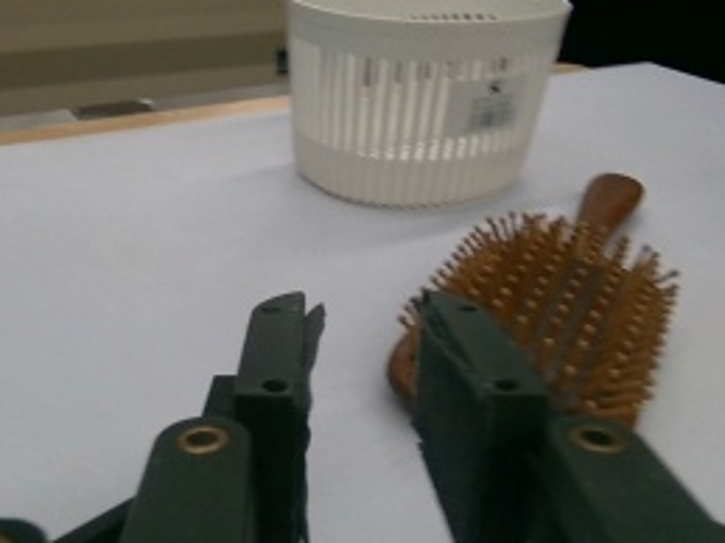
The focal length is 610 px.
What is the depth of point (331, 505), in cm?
18.3
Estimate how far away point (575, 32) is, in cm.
140.8
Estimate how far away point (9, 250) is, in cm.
30.1
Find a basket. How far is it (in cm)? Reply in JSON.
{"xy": [421, 57], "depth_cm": 28.9}
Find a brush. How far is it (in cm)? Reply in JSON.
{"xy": [572, 292], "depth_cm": 22.4}
